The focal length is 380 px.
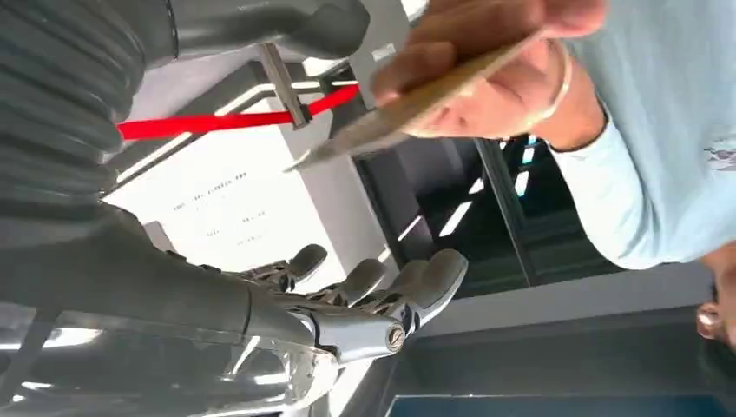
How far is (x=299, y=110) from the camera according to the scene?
147.3 cm
